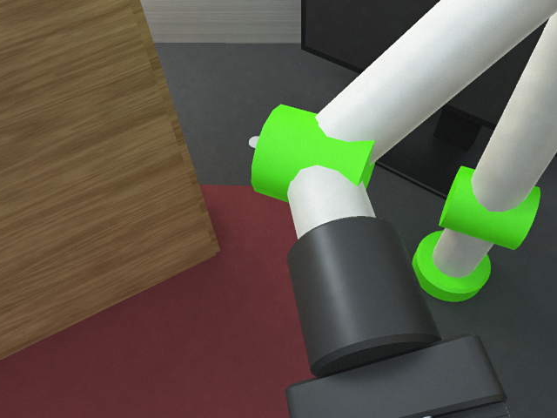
Estimate, in the real 3D scene, the distance from the spot at column 317, row 178 to the spot at column 139, row 290.
A: 40.1 cm
B: 20.5 cm
Answer: A
Depth-wise, which is further back, the spot at column 379, row 280 or the spot at column 434, row 144?
A: the spot at column 434, row 144
B: the spot at column 379, row 280
Answer: A
Using depth, how far is the spot at column 379, row 280 from the spot at column 177, row 148?
A: 3.2 cm
B: 13.2 cm
C: 6.5 cm
D: 27.0 cm
Answer: D
Between the spot at column 444, row 189 and the spot at column 434, row 144, how far is it?
A: 8.2 cm
B: 12.2 cm
C: 5.5 cm
D: 3.7 cm
Answer: A
Answer this for the image: the spot at column 177, row 148 closer to the camera than the spot at column 551, row 296?
A: Yes
B: No
Answer: A
Which object lies further away from the lens, the spot at column 444, row 189 or the spot at column 317, row 178?
A: the spot at column 444, row 189
B: the spot at column 317, row 178
Answer: A
Where along the depth axis is the spot at column 139, row 290, counting from the camera?
A: 60.3 cm
B: 33.5 cm
Answer: A
